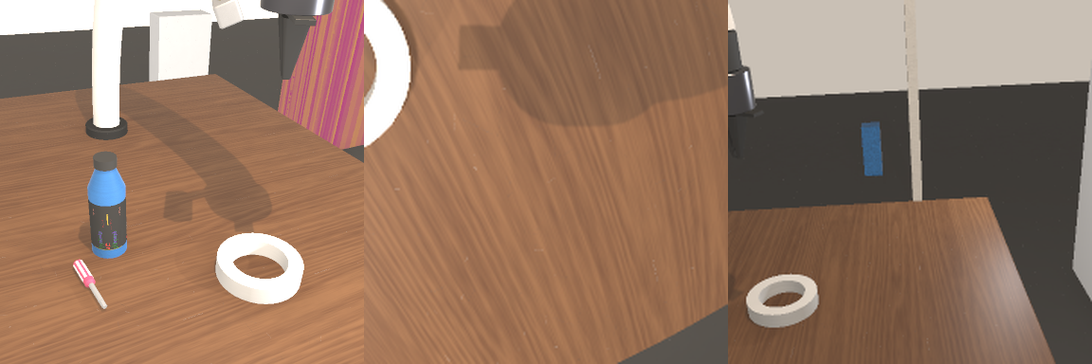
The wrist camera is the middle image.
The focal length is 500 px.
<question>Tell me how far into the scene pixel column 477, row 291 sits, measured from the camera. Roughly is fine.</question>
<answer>Looks like 0.40 m.</answer>
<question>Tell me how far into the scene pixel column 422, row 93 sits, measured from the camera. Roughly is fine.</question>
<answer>Looks like 0.32 m.</answer>
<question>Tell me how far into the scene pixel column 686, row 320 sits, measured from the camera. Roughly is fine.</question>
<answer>Looks like 0.50 m.</answer>
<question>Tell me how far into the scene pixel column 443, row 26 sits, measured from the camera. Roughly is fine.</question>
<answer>Looks like 0.30 m.</answer>
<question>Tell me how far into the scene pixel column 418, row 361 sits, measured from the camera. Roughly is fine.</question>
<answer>Looks like 0.42 m.</answer>
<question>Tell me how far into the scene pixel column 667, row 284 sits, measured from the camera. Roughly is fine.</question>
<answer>Looks like 0.46 m.</answer>
